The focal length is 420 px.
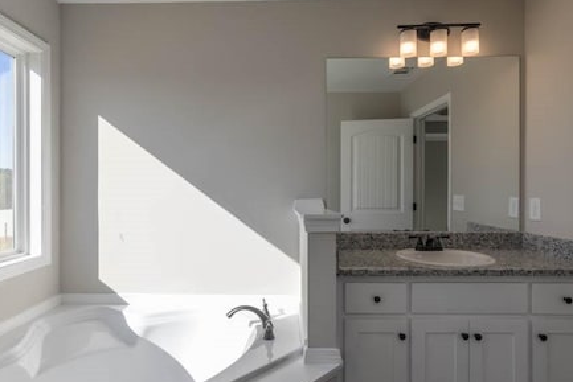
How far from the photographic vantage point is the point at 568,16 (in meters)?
2.20

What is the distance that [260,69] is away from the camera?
254cm

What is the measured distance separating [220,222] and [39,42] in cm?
142

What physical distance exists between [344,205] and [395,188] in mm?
324

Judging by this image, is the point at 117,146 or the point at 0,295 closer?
the point at 0,295

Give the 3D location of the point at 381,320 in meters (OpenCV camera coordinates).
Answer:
(0.43, 0.59, 1.92)

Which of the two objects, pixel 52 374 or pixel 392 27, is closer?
pixel 52 374

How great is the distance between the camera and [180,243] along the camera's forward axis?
2.53 metres

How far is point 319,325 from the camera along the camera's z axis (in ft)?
5.57

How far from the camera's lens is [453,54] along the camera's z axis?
2.53m

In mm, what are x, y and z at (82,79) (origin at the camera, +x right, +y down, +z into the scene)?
(-1248, -678, 2506)

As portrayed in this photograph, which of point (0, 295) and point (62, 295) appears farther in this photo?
point (62, 295)

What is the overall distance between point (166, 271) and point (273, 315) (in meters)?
0.73

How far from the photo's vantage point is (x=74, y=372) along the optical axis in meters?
2.01

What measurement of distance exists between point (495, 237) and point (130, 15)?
2.57 metres

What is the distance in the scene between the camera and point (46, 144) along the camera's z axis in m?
2.35

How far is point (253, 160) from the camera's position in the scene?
2.54m

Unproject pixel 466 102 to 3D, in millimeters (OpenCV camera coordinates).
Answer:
(1075, -530, 2567)

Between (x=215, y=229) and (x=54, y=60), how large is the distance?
4.56 feet

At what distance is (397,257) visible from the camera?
87.0 inches

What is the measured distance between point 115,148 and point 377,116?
1.60 metres
